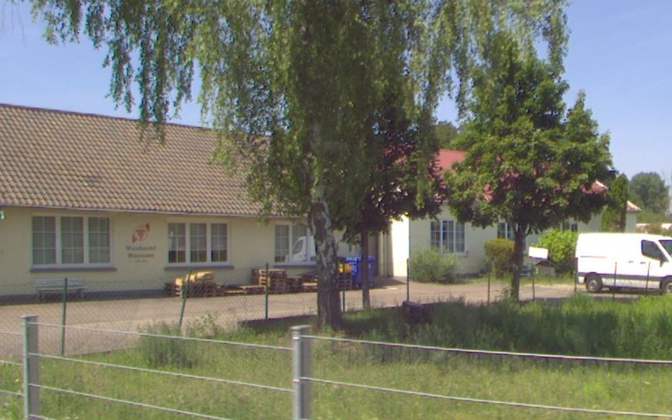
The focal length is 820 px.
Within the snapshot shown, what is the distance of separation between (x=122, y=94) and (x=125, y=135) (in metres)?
19.0

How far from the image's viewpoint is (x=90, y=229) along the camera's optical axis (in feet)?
91.4

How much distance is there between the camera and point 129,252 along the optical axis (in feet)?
93.8

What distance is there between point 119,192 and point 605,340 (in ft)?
62.4

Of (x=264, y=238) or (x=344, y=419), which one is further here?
(x=264, y=238)

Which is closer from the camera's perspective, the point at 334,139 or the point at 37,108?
the point at 334,139

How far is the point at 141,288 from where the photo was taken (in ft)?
94.6

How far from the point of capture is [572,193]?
23.1 m

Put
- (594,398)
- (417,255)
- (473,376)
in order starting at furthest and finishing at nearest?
(417,255), (473,376), (594,398)

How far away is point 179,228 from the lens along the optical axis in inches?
1184

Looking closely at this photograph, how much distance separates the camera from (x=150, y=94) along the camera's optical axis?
1457cm

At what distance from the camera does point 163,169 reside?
104ft

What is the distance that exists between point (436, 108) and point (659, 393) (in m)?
5.08

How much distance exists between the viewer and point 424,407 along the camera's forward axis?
776cm

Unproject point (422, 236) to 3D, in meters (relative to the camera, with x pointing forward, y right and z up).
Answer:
(38.08, 4.09, -1.24)

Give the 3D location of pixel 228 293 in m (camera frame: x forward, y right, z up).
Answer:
(29.64, -3.83, -2.90)

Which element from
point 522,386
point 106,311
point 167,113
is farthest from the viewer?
point 106,311

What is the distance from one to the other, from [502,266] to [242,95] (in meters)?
29.1

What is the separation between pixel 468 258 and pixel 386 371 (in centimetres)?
2881

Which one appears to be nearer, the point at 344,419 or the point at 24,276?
the point at 344,419

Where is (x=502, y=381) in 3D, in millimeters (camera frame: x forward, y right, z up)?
(10978, 2302, -2275)

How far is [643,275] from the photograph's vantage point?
3036 cm

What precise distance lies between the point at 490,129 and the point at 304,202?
37.2 ft
